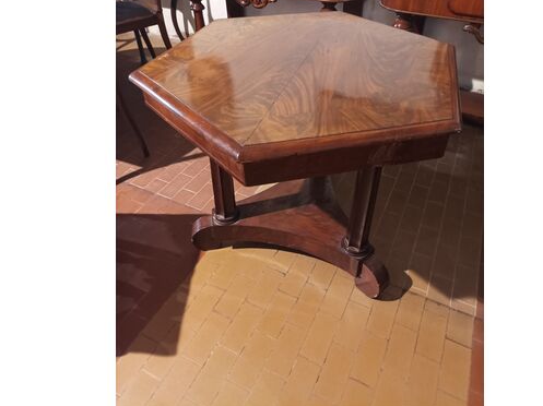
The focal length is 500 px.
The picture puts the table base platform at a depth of 176 centimeters.
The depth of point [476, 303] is 169 centimeters.
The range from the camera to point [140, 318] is 164 centimeters.
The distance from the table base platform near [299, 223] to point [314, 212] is 8 centimeters.
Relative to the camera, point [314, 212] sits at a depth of 181 centimeters.
